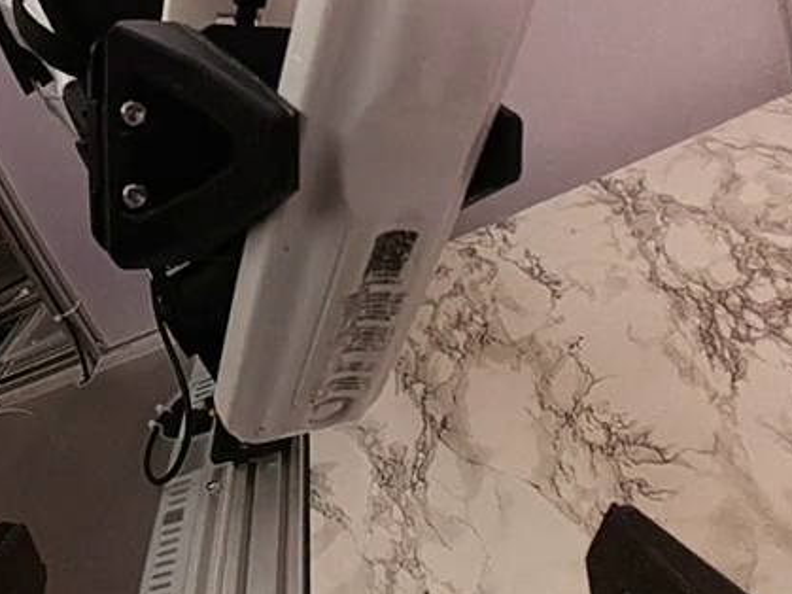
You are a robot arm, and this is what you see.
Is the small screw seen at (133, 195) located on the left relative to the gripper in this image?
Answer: yes
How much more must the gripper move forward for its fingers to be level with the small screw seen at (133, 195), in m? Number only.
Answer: 0.088
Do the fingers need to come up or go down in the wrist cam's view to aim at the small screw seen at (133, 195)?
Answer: up
